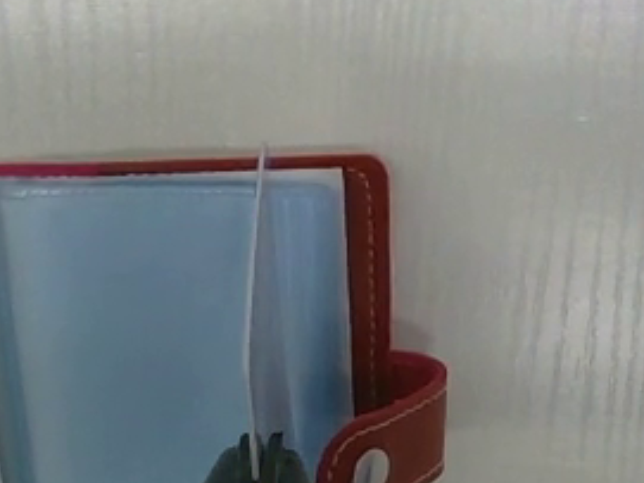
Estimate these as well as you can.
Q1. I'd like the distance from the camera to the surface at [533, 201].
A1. approximately 7.4 in

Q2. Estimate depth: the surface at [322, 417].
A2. approximately 7.6 in

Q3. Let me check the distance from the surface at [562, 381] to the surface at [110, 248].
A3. approximately 3.9 in

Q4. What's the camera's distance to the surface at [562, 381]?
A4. approximately 7.7 in

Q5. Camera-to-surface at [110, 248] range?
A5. approximately 7.5 in

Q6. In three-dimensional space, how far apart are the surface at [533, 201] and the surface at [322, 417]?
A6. approximately 2.4 in

